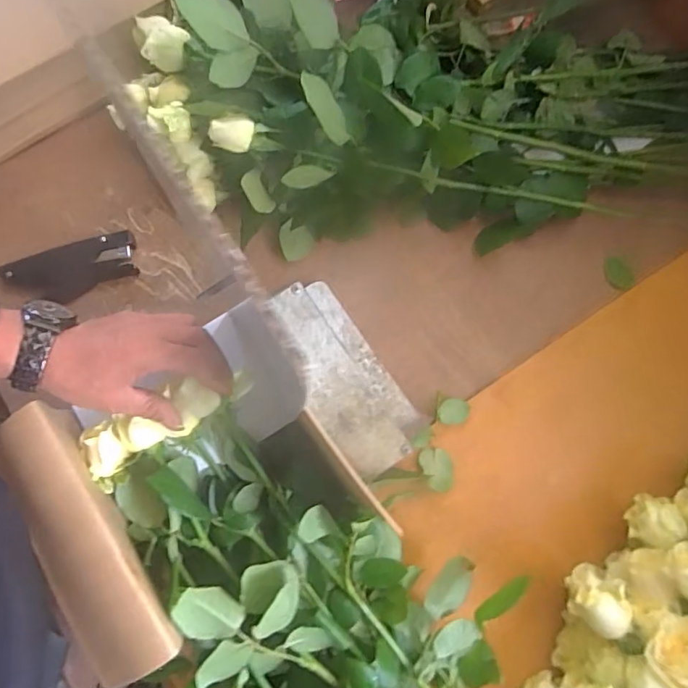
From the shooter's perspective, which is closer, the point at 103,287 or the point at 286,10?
the point at 286,10

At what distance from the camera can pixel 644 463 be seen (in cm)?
61.2

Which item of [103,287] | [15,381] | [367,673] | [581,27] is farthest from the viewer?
[581,27]

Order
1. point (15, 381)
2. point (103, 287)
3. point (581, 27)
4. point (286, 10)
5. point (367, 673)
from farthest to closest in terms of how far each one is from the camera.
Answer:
1. point (581, 27)
2. point (103, 287)
3. point (286, 10)
4. point (367, 673)
5. point (15, 381)

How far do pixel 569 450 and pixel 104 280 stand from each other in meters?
0.549

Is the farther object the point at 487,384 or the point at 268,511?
the point at 487,384

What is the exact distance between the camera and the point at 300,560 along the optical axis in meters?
0.479

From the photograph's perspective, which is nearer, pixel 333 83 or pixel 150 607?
pixel 150 607

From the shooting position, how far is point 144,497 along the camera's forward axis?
0.451 m

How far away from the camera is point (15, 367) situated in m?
0.371

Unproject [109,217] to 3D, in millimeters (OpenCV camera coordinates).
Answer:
(-276, -149, 592)

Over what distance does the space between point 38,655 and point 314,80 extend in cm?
49.7

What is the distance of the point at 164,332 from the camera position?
41.3 centimetres

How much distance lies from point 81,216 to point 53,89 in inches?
5.71

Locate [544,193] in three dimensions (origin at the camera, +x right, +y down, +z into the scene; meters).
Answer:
(0.217, -0.167, 0.590)

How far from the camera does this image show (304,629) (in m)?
0.450

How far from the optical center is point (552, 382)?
0.613 m

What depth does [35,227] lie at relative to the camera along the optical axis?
58.3 cm

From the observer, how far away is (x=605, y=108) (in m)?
0.634

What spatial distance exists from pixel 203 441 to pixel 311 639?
0.185 meters

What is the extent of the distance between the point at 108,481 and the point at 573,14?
765mm

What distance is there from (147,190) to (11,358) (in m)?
0.297

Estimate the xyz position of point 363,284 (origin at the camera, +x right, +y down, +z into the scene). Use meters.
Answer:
(0.021, -0.070, 0.608)
